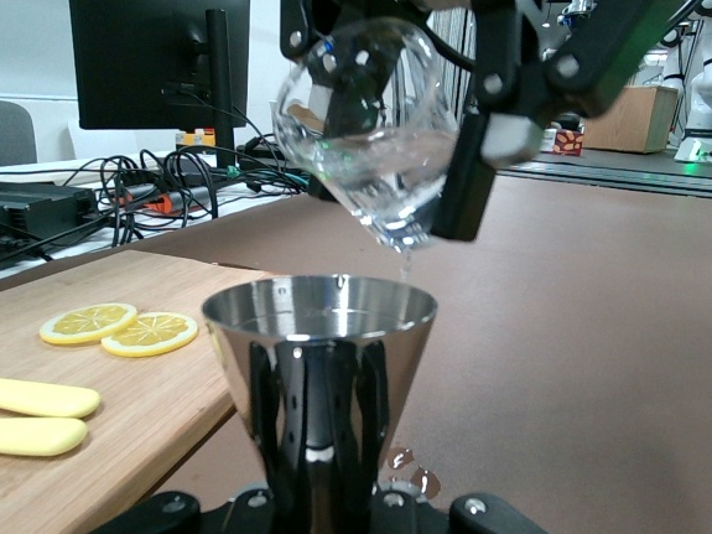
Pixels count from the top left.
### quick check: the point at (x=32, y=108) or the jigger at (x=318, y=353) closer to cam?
That's the jigger at (x=318, y=353).

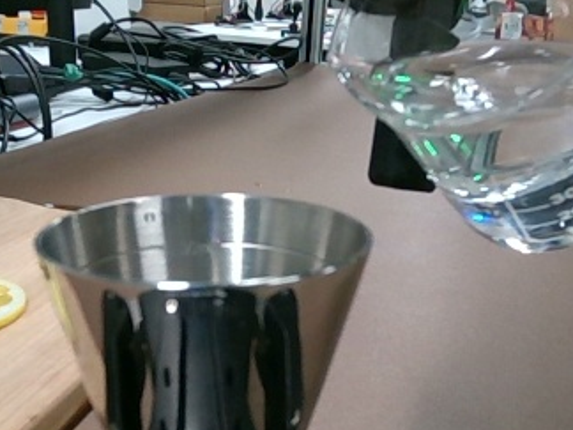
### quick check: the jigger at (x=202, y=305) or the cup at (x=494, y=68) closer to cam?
That's the jigger.

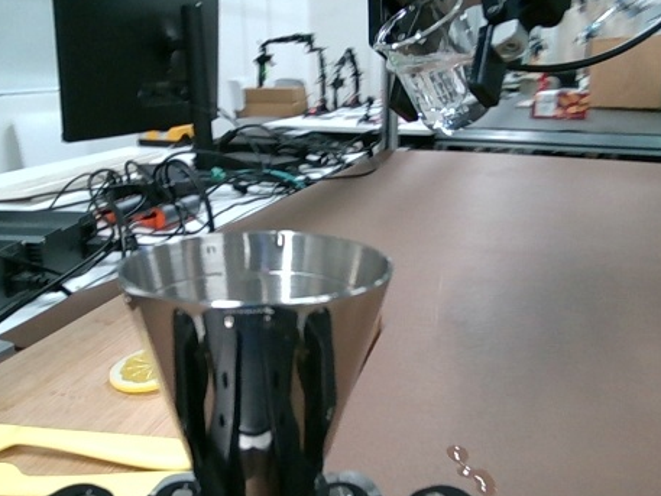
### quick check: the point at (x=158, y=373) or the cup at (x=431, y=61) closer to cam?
That's the point at (x=158, y=373).

